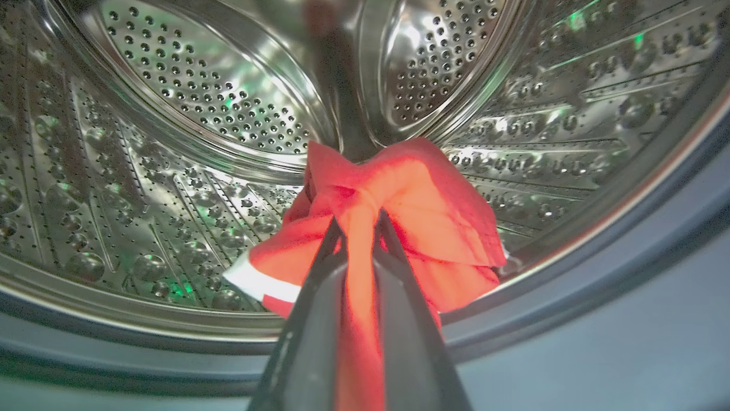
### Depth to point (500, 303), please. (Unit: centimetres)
18.9 cm

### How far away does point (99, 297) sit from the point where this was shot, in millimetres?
151 mm

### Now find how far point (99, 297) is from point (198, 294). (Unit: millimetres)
55 mm

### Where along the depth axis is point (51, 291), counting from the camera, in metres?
0.131 m

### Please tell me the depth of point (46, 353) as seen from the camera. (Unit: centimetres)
11.8 cm

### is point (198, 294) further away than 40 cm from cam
no

